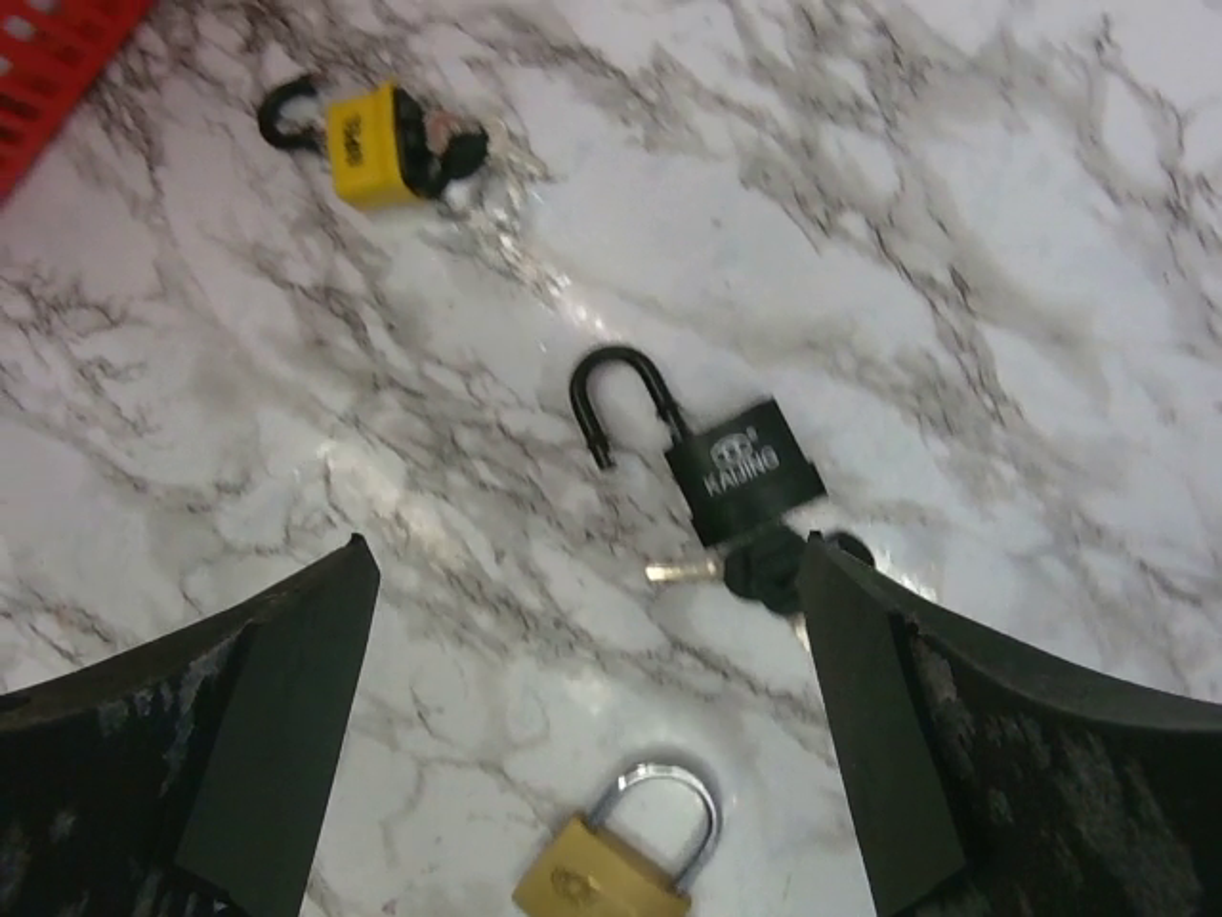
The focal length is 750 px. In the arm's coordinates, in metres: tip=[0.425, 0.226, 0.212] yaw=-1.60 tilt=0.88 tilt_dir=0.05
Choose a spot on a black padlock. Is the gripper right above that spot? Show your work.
Black padlock: pixel (745, 472)
Where the gripper would land: (643, 505)
Offset right in the picture: about 0.045 m
Offset up in the picture: about 0.015 m
Picture right, in the arm's axes = (cos(yaw), sin(yaw)) = (cos(-1.60), sin(-1.60)) = (-0.029, -1.000)
Picture up, in the arm's axes = (-sin(yaw), cos(yaw)) = (1.000, -0.029)
Move = offset right * picture right + offset up * picture up = 0.045 * (-0.029, -1.000) + 0.015 * (1.000, -0.029) = (0.014, -0.045) m
Target = tip + move = (0.425, 0.226) + (0.014, -0.045) = (0.439, 0.181) m
Distance to move = sqrt(0.014^2 + (-0.045)^2) = 0.047 m
Lined up (within 0.02 m)? 0.047 >= 0.02, so no
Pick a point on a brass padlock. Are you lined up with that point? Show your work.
Brass padlock: pixel (587, 877)
Where the gripper would land: (643, 505)
Offset right in the picture: about -0.027 m
Offset up in the picture: about -0.167 m
Picture right, in the arm's axes = (cos(yaw), sin(yaw)) = (cos(-1.60), sin(-1.60)) = (-0.029, -1.000)
Picture up, in the arm's axes = (-sin(yaw), cos(yaw)) = (1.000, -0.029)
Move = offset right * picture right + offset up * picture up = -0.027 * (-0.029, -1.000) + (-0.167) * (1.000, -0.029) = (-0.166, 0.032) m
Target = tip + move = (0.425, 0.226) + (-0.166, 0.032) = (0.259, 0.258) m
Distance to move = sqrt((-0.166)^2 + 0.032^2) = 0.169 m
Lined up (within 0.02 m)? 0.169 >= 0.02, so no
